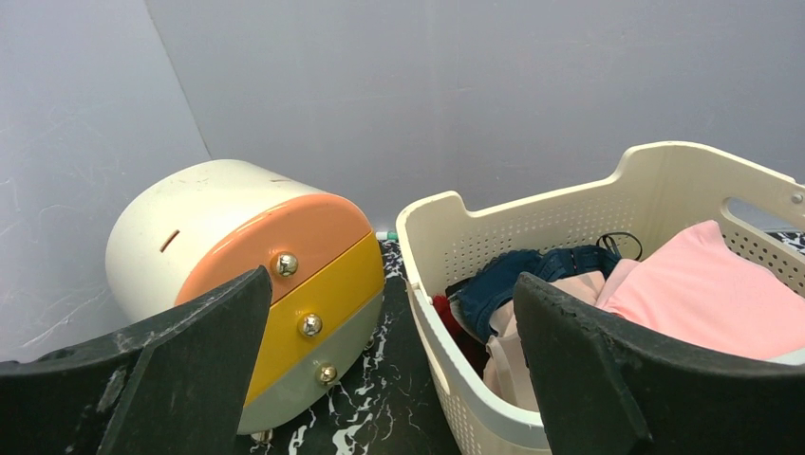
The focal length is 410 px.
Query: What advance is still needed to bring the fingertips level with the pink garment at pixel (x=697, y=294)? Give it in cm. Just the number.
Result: 10.3
